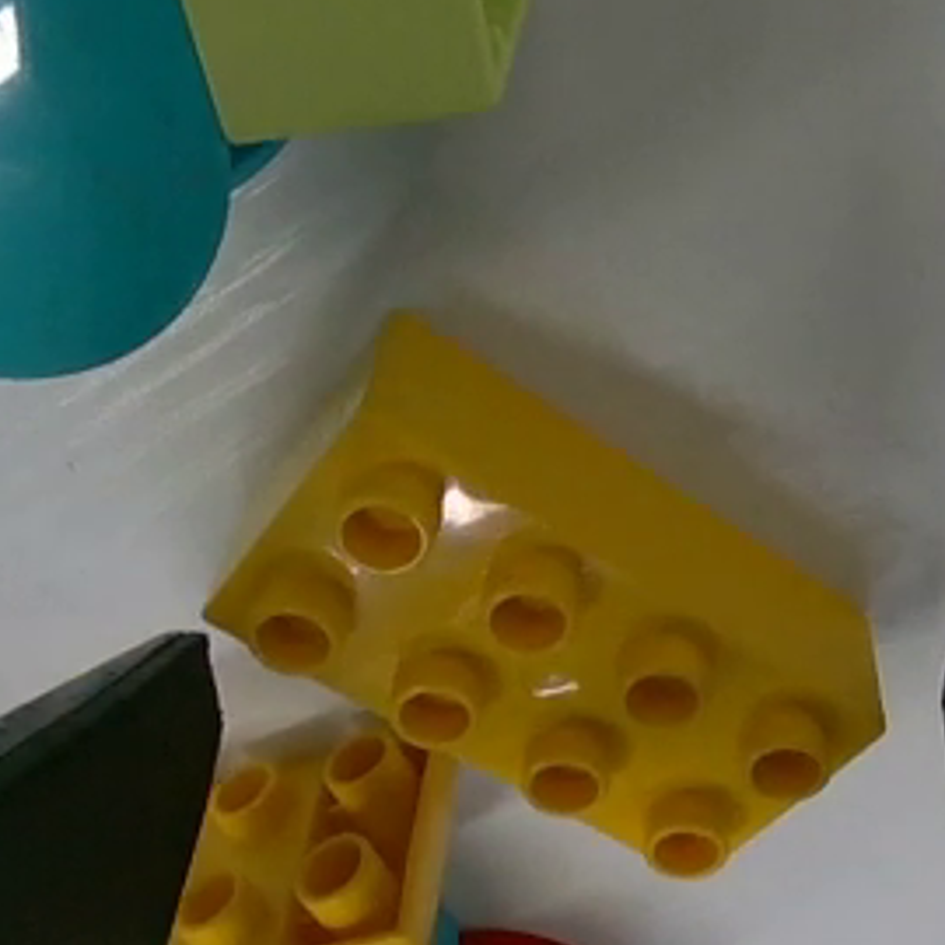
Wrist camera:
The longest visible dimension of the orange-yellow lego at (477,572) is 6.0 cm.
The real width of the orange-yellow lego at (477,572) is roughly 3.5 cm.
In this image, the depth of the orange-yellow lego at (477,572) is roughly 13.0 cm.
